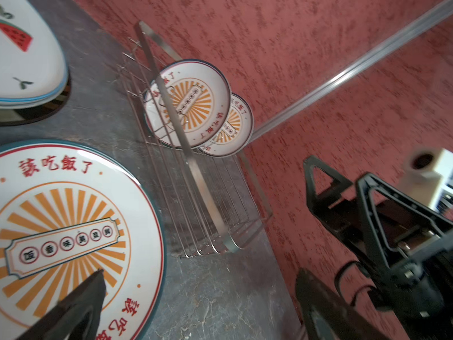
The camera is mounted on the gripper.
If the white orange-sunburst plate at x=20, y=202 is the reference, is the dish rack at x=218, y=217 farther from the camera or closer? farther
Could you check if the white orange-sunburst plate at x=20, y=202 is to the left or right of the dish rack at x=218, y=217 in this image? left
